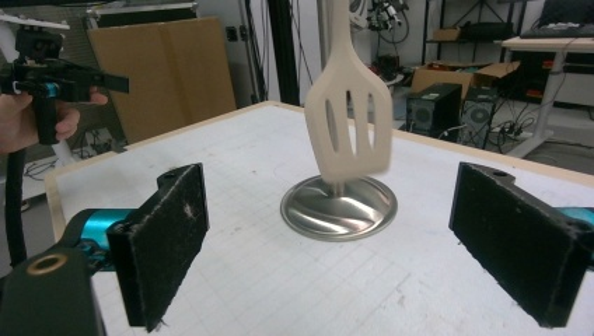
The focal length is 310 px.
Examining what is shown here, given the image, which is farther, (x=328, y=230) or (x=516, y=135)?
(x=516, y=135)

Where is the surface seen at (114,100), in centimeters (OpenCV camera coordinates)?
(-111.6, -41.2, 184.9)

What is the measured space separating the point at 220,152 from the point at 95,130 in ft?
7.447

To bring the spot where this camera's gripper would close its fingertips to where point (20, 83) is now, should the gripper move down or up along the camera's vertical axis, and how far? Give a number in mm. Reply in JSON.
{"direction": "up", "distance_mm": 100}

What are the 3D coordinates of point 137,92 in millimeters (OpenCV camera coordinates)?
(-979, -459, 1867)

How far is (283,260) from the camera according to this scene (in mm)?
317

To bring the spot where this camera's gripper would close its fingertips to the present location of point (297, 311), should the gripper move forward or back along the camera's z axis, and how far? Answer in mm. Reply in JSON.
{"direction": "forward", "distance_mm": 149}

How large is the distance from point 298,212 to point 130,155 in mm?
426

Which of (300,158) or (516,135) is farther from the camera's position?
(516,135)

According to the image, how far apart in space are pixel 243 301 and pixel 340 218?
14.1cm

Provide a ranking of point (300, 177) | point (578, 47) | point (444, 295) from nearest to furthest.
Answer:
point (444, 295)
point (300, 177)
point (578, 47)

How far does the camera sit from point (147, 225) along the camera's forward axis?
0.222 feet

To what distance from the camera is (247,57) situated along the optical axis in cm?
235.5

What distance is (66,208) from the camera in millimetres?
462

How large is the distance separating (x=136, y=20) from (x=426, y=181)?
84.32 inches

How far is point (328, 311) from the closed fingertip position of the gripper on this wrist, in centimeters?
18.7

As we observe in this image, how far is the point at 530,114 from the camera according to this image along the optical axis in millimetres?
2139

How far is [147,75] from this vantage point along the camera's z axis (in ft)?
6.114

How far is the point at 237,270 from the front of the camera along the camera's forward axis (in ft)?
1.017

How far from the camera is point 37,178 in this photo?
1.980 metres

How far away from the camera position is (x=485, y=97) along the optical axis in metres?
1.633

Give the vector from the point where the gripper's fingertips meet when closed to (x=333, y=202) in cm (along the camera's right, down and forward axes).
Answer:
(3.8, 3.7, 27.2)

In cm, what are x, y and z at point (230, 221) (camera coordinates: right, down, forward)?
(-8.4, 6.9, 38.5)

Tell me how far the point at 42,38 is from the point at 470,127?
1799mm

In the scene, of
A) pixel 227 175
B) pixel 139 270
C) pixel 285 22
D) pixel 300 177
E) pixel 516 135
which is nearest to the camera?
pixel 139 270

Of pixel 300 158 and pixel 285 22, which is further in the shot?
pixel 285 22

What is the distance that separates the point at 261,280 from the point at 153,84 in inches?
75.74
